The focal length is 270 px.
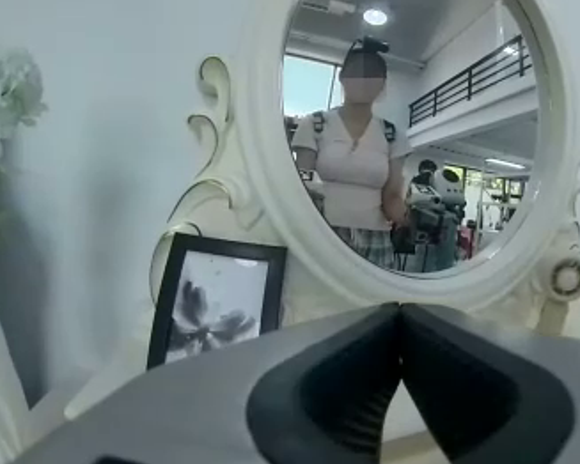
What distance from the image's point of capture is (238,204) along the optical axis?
11.51 inches

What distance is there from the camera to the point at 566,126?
0.26m

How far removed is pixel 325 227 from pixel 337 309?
10.0 centimetres

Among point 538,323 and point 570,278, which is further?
point 538,323

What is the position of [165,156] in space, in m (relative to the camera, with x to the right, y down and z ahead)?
(-0.141, -0.076, 0.302)

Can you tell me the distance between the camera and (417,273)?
1.107 feet

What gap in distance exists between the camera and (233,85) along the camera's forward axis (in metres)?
0.27

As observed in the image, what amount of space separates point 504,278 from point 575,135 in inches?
11.53

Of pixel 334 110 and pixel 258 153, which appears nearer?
pixel 258 153

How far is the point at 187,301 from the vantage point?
26.7 centimetres

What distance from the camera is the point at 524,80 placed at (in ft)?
0.96

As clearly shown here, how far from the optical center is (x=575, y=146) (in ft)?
0.85

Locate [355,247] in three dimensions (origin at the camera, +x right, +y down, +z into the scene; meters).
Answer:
(0.079, 0.020, 0.331)

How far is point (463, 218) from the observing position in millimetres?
337

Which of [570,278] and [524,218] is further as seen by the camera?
[524,218]

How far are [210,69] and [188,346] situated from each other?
0.27 m

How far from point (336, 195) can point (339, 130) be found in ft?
0.28

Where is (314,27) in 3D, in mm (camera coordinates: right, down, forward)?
(13, -263, 293)

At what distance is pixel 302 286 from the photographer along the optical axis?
31.3cm

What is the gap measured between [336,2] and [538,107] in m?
0.40

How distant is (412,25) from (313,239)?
0.35 m
